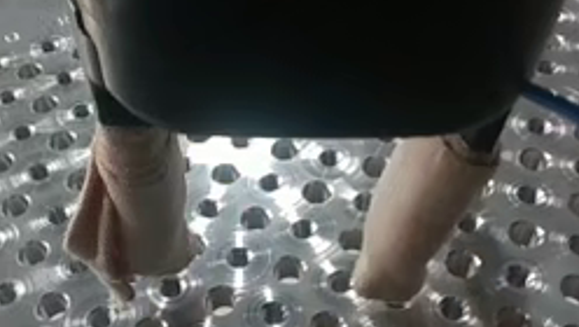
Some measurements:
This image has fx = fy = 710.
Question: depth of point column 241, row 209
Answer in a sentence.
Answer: The estimated depth of point column 241, row 209 from the camera is 20.3 cm.

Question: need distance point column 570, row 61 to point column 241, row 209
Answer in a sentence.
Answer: The vector from point column 570, row 61 to point column 241, row 209 has a length of 12.1 cm.

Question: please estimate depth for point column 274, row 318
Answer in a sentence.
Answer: The camera sees point column 274, row 318 at a depth of 17.8 cm.

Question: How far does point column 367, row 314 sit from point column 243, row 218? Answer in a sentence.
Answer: Measured in 3D, the distance from point column 243, row 218 to point column 367, row 314 is 4.6 cm.

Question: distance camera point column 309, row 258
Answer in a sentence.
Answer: From the lens, point column 309, row 258 is about 19.0 cm away.

